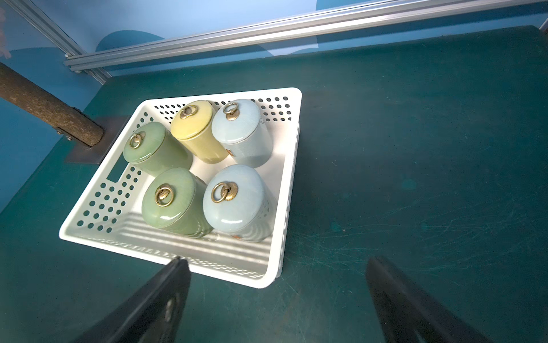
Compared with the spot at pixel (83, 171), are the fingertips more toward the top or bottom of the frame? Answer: The fingertips are nearer the bottom of the frame than the spot at pixel (83, 171).
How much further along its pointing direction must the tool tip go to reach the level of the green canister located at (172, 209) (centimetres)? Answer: Roughly 13.7 cm ahead of the tips.
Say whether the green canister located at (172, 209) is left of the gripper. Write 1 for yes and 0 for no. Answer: 1
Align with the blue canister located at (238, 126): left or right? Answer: Pretty sure it's left.
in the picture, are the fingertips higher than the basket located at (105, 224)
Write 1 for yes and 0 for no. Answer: 0.
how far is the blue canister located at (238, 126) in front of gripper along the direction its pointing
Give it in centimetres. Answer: It's 21.6 cm.
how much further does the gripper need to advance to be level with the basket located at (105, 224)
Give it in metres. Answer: Still 0.188 m.
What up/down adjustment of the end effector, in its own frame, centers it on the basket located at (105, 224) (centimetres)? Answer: Shift 14.9 cm down.
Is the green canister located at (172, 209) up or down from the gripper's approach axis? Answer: Move the gripper down.
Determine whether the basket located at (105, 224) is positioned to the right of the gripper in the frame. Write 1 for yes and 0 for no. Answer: 0
